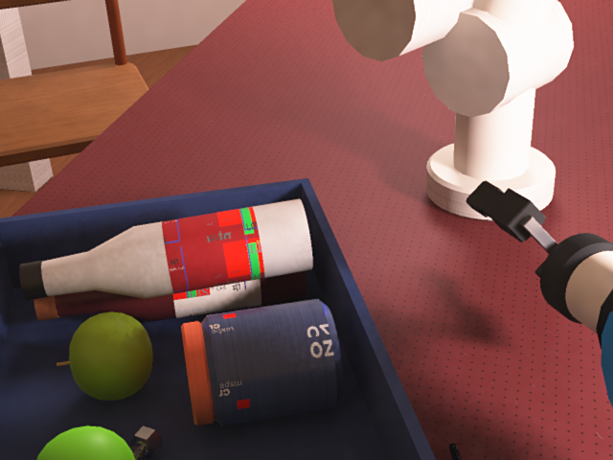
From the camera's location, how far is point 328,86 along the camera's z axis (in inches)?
50.15

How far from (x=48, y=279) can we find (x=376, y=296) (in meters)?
0.290

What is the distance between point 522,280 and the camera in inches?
32.42

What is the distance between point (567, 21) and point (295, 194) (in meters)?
0.322

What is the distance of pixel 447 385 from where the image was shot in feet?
2.297

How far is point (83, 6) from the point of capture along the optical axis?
3389mm

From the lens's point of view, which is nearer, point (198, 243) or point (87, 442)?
point (87, 442)

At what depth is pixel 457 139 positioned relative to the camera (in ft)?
3.062

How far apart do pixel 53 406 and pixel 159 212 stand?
0.714ft

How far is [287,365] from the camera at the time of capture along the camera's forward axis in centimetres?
62.7

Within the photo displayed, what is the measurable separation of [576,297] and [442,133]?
0.549 metres

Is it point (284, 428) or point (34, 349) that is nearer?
point (284, 428)

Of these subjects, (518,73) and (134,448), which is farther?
(518,73)

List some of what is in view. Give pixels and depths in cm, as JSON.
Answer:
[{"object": "bottle", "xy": [182, 255], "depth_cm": 70.1}]

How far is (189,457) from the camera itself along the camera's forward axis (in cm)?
64.0

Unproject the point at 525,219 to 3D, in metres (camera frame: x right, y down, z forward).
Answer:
(0.153, -0.007, 0.620)

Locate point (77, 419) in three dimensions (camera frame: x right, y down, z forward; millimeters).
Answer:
(-176, 145, 681)

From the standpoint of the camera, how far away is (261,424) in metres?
0.667
